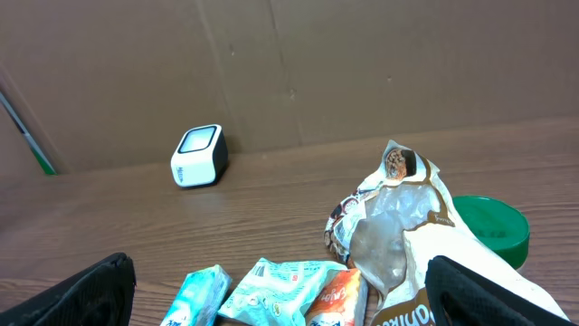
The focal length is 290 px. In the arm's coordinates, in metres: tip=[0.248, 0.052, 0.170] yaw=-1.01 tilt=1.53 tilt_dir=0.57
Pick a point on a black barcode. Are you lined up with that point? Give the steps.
Black barcode: pixel (258, 271)
Spot straight below the gripper: below the image
Gap right in the image ≈ -0.070 m
Gap up in the image ≈ 0.160 m
Image right, in the arm's axes = (cos(yaw), sin(yaw)) = (cos(-1.01), sin(-1.01)) = (0.532, -0.847)
Image up, in the arm's axes = (-sin(yaw), cos(yaw)) = (0.847, 0.532)
Move = gap right × image right + gap up × image up = -0.070 × (0.532, -0.847) + 0.160 × (0.847, 0.532) = (0.098, 0.144) m
New position = tip + move = (0.248, 0.052) + (0.098, 0.144) = (0.346, 0.196) m
Distance to move = √(0.098² + 0.144²) = 0.174 m
Lined up (within 0.02 m)? 0.174 ≥ 0.02, so no
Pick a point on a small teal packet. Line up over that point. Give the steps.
Small teal packet: pixel (200, 297)
Spot straight below the gripper: below the image
Gap right in the image ≈ -0.122 m
Gap up in the image ≈ 0.126 m
Image right, in the arm's axes = (cos(yaw), sin(yaw)) = (cos(-1.01), sin(-1.01)) = (0.532, -0.847)
Image up, in the arm's axes = (-sin(yaw), cos(yaw)) = (0.847, 0.532)
Move = gap right × image right + gap up × image up = -0.122 × (0.532, -0.847) + 0.126 × (0.847, 0.532) = (0.042, 0.170) m
New position = tip + move = (0.248, 0.052) + (0.042, 0.170) = (0.290, 0.222) m
Distance to move = √(0.042² + 0.170²) = 0.175 m
Already lined up (within 0.02 m)? 0.175 ≥ 0.02, so no
